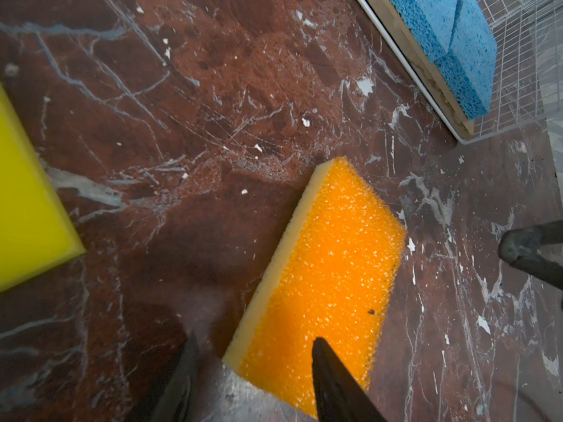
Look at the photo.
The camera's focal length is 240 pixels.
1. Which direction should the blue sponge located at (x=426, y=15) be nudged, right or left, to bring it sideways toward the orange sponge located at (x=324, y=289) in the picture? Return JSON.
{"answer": "left"}
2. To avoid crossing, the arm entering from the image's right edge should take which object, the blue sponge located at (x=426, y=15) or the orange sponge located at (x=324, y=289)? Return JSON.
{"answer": "the blue sponge"}
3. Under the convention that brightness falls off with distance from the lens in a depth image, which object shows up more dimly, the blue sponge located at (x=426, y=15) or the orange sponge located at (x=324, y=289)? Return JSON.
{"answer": "the blue sponge"}
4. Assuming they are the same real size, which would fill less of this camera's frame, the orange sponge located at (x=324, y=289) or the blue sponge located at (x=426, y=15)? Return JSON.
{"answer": "the blue sponge"}
